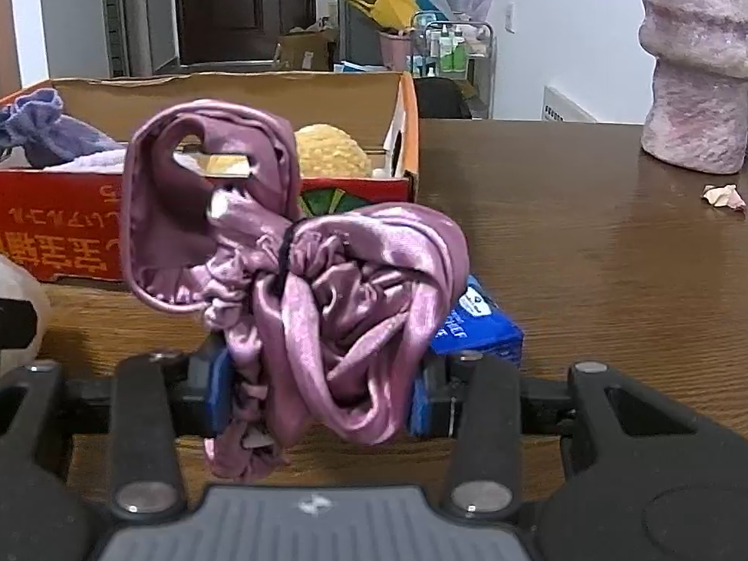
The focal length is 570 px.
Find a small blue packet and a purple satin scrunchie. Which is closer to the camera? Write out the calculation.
Small blue packet: pixel (475, 325), depth ≈ 21.7 cm
Purple satin scrunchie: pixel (334, 349), depth ≈ 11.3 cm
Depths: 11.3 < 21.7
Closer: purple satin scrunchie
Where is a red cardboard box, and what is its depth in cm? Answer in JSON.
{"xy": [53, 221], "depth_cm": 27.4}
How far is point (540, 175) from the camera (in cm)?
42.7
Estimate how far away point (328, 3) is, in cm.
455.7
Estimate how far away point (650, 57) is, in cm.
87.0
